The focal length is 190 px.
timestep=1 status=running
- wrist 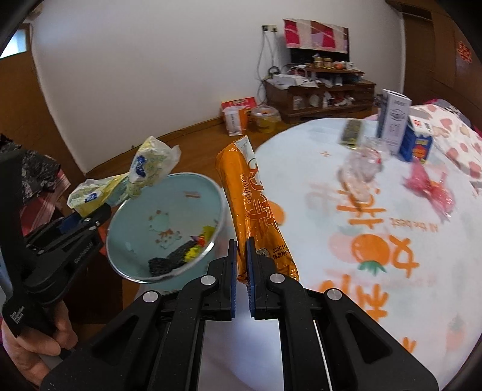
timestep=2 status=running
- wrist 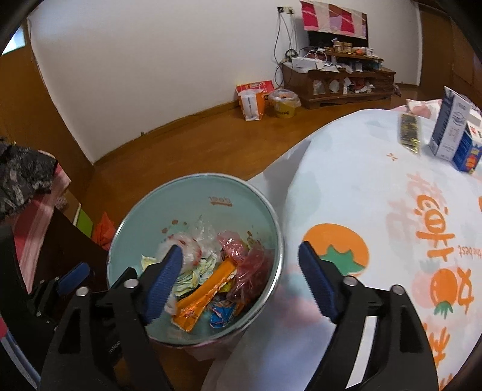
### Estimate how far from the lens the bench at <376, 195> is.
16.3 cm

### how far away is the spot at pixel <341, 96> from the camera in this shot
142.9 cm

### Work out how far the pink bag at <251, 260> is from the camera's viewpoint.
25.4 cm

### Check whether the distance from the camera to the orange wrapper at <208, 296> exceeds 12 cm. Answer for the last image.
yes

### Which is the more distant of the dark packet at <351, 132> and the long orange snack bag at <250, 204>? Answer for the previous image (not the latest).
the dark packet

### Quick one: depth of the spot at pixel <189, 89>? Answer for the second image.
155.6 cm

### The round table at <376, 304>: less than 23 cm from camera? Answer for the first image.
yes

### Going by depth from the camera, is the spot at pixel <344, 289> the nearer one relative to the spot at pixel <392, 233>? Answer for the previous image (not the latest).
yes

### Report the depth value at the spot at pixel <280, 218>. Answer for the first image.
22.2 cm

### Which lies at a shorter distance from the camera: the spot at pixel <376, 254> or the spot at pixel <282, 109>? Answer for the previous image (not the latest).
the spot at pixel <376, 254>

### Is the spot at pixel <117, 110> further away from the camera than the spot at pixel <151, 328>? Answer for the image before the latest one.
yes

